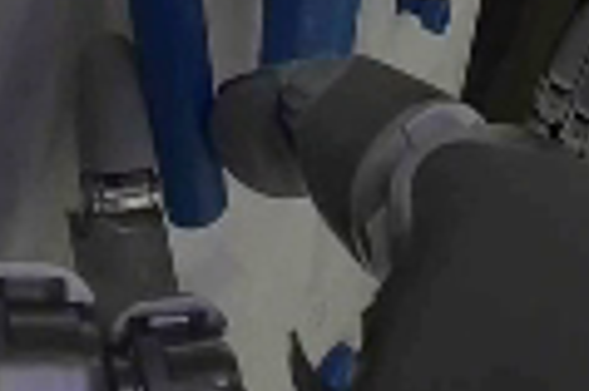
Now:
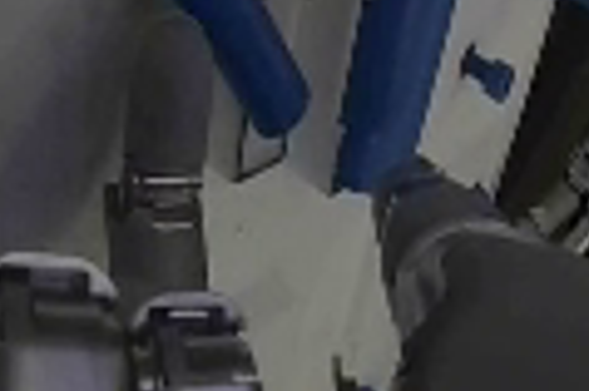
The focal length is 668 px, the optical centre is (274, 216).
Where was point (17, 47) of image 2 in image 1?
out of view
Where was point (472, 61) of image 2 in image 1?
out of view
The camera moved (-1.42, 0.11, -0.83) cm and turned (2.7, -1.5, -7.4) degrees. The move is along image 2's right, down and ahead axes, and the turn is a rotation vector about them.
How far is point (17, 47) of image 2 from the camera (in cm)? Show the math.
Same point in image 1: out of view, so can't triangulate
Depth by eye ~ 11.7 cm
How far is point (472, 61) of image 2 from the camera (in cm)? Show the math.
Same point in image 1: out of view, so can't triangulate
Depth by eye ~ 25.9 cm
